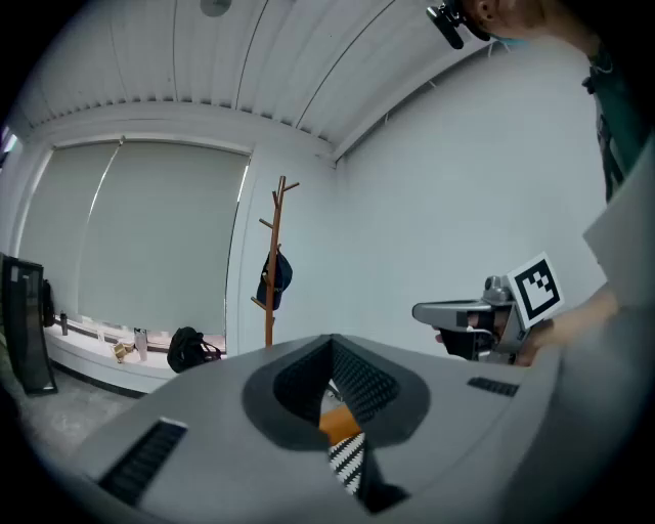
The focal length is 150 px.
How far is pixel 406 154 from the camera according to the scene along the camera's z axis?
1.048 metres

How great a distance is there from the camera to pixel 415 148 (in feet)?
3.239

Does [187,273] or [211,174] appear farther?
[211,174]

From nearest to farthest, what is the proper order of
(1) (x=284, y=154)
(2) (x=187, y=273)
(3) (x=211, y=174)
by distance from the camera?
(2) (x=187, y=273) → (3) (x=211, y=174) → (1) (x=284, y=154)

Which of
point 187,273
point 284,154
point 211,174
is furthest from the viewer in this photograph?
point 284,154

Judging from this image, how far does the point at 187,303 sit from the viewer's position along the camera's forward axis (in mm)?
1023

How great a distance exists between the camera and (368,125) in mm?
1213

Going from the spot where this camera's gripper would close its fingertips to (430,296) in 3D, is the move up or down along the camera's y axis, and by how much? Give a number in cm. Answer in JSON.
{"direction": "down", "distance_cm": 16.5}

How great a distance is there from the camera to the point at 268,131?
1296mm

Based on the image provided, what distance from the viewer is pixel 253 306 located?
3.907 ft

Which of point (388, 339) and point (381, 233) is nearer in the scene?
point (388, 339)

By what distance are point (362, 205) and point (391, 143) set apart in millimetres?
660

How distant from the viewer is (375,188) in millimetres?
1311

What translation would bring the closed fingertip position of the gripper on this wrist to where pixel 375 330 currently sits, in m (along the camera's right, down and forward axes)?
(0.373, 0.504, 1.061)

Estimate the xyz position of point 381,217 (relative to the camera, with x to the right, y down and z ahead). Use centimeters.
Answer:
(44.8, -37.7, 124.2)

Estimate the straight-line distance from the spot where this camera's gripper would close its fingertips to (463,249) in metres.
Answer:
0.994

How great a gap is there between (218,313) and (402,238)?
1.638 metres

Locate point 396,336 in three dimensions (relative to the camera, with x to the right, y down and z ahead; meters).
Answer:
(0.499, 0.545, 1.012)

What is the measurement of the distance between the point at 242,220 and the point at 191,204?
540 millimetres

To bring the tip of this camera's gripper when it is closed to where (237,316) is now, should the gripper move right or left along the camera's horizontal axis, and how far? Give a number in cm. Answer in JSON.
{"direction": "left", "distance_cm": 74.2}

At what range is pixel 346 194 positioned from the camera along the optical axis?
1.621 metres

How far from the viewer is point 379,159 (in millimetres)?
1287

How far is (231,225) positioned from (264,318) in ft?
2.908

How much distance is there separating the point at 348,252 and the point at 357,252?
0.127 metres

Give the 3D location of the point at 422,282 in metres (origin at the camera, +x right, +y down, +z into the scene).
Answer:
(0.616, 0.139, 0.919)
